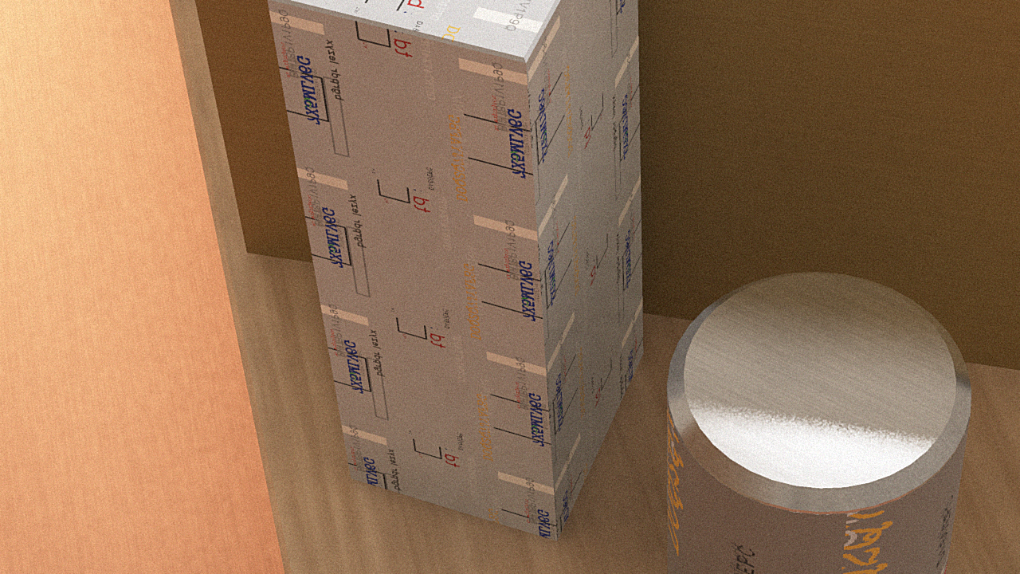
Q: What distance separates the spot at pixel (67, 208) from the camera?
A: 1607 millimeters.
Q: At what distance from the camera does the spot at pixel (96, 320) appear?
A: 1544 millimeters.
Q: Need to know the nearer one: the spot at pixel (480, 31) or the spot at pixel (958, 523).
A: The spot at pixel (480, 31).
Q: Estimate the camera's range to the spot at pixel (713, 11).
A: 646 millimeters.
Q: I want to know how far the spot at pixel (535, 88) is from the camera.
A: 562 millimeters.
Q: Range to the spot at pixel (606, 106)?
A: 624 millimeters.
